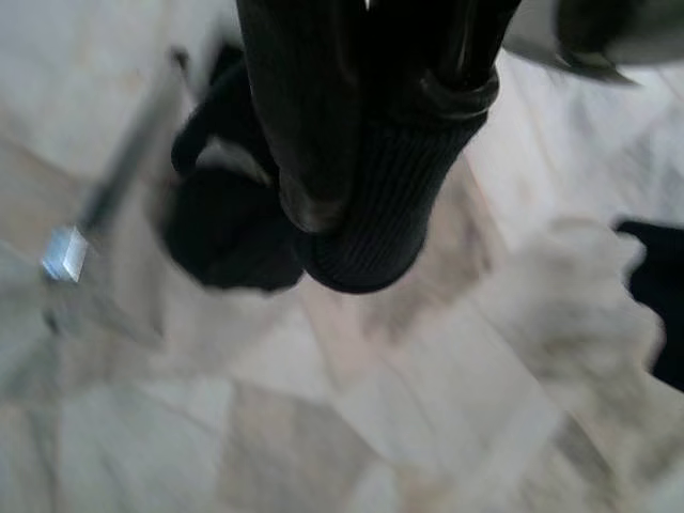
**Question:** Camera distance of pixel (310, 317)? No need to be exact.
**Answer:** Roughly 79 cm from the viewpoint.

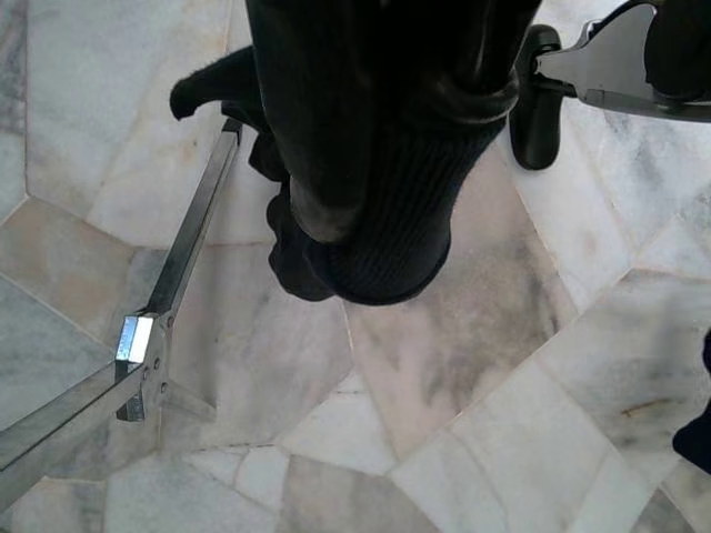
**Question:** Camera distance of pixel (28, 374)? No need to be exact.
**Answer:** Roughly 68 cm from the viewpoint.

